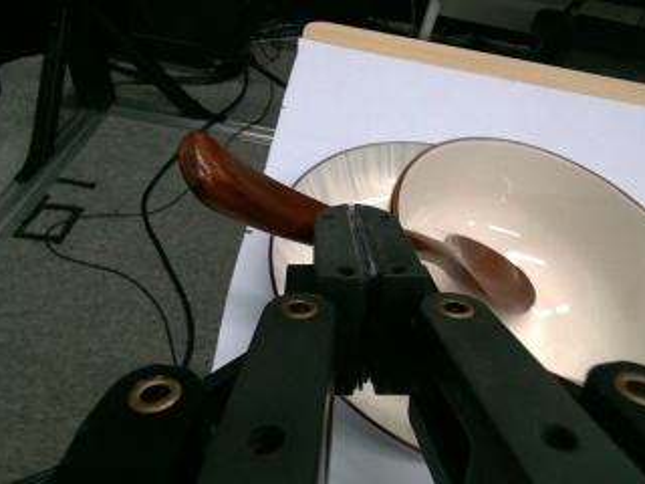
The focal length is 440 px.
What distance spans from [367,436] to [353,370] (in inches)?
3.53

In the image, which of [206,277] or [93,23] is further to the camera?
[93,23]

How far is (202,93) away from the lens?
55.61 inches

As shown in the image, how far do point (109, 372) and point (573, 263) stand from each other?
81.1cm

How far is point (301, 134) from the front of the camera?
287 millimetres

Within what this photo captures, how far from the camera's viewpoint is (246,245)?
22.1 centimetres

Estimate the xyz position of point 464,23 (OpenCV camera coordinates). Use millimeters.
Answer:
(533, -821, 1629)

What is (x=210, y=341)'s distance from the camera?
33.73 inches

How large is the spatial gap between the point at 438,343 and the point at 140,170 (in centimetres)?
119.4

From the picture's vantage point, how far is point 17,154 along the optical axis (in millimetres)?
1095

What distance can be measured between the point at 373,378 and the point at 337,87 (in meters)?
0.282

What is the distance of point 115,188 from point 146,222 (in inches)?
5.64

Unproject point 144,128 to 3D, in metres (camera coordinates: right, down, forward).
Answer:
(-0.513, -0.327, 1.247)

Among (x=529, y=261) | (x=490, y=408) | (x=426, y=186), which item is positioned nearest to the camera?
(x=490, y=408)

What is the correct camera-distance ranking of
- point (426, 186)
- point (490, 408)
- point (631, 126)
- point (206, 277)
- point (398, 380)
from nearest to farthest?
1. point (490, 408)
2. point (398, 380)
3. point (426, 186)
4. point (631, 126)
5. point (206, 277)

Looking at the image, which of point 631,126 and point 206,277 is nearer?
point 631,126

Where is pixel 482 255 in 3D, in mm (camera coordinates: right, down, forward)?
(66, 5, 180)

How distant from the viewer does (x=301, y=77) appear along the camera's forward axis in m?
0.335

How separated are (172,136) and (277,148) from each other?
1078 millimetres

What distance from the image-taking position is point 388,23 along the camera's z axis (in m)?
1.694

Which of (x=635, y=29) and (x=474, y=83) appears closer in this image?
(x=474, y=83)

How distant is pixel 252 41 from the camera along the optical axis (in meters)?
1.610

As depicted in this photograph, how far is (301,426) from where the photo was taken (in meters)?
0.050
